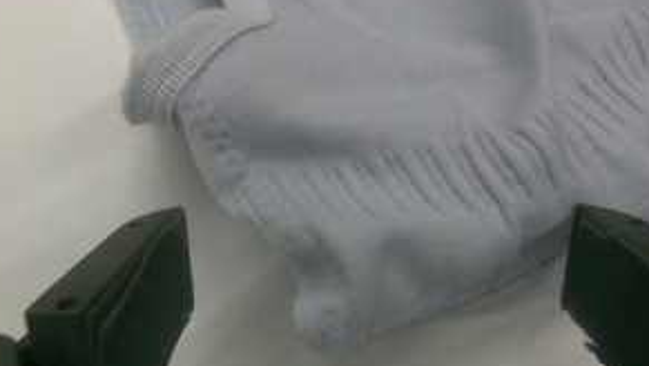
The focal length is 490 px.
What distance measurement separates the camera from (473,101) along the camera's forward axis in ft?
0.346

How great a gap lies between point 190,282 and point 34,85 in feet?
0.353

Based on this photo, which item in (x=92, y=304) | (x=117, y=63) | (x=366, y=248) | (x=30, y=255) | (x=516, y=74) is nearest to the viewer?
(x=92, y=304)

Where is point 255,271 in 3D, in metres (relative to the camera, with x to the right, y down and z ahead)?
(-0.020, 0.026, 0.140)

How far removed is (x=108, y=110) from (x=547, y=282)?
0.471 feet

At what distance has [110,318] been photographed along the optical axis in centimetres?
6.7

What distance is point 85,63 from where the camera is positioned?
16.8 centimetres

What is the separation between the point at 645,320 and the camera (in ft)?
0.241

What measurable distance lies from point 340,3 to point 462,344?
4.03 inches

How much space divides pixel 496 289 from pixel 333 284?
0.049 m

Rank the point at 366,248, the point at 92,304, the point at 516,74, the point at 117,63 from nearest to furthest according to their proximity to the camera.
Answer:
the point at 92,304 → the point at 366,248 → the point at 516,74 → the point at 117,63

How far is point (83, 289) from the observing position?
0.068m

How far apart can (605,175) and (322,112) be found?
0.066 m

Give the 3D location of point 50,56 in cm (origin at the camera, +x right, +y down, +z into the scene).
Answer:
(-9.4, -4.3, 16.7)

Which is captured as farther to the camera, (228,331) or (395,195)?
(228,331)

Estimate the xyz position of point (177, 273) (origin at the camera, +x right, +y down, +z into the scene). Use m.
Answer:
(-0.027, 0.017, 0.090)

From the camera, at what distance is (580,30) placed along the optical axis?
0.127 metres

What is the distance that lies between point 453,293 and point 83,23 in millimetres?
159

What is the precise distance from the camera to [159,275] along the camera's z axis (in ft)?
0.272

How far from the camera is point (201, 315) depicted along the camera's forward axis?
0.132 m

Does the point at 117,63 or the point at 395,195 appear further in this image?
the point at 117,63

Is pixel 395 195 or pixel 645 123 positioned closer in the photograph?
pixel 395 195

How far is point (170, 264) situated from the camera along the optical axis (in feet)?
0.286
